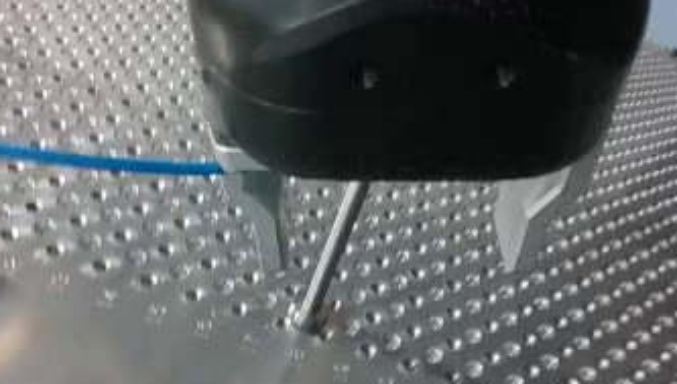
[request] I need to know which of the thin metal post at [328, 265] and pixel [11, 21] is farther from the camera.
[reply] pixel [11, 21]
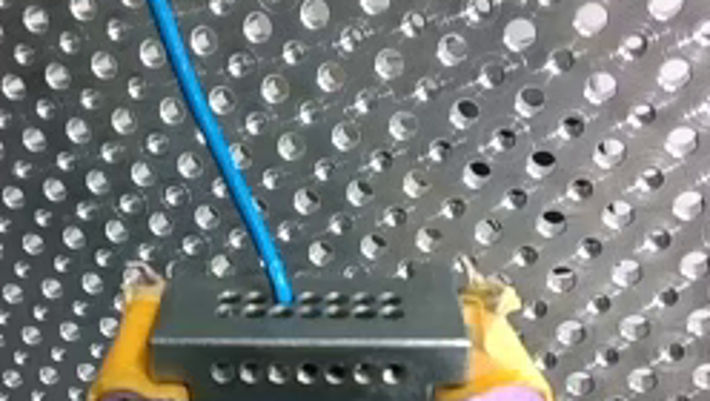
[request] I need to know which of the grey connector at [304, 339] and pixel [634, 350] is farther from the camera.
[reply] pixel [634, 350]
